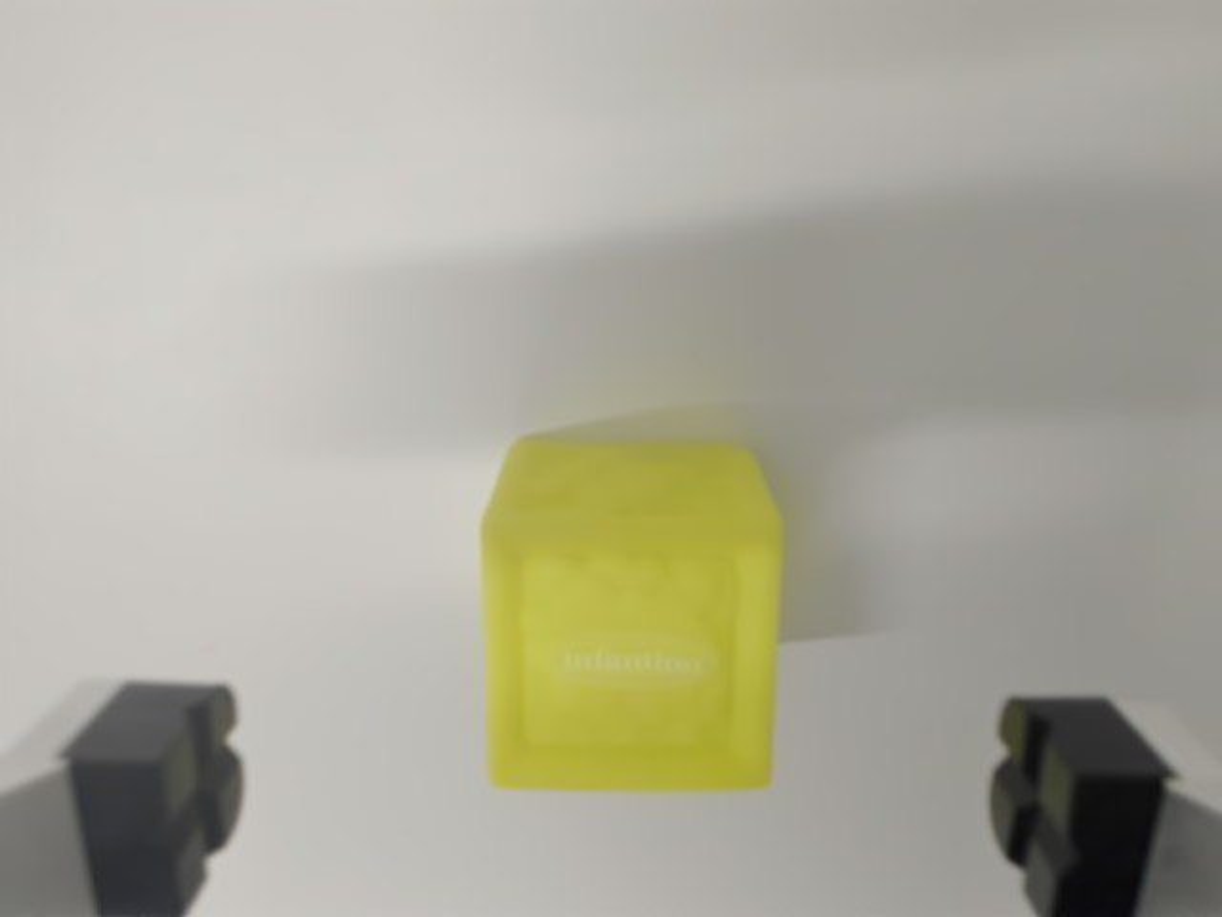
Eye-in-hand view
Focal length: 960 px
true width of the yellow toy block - 0.053 m
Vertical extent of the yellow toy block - 0.052 m
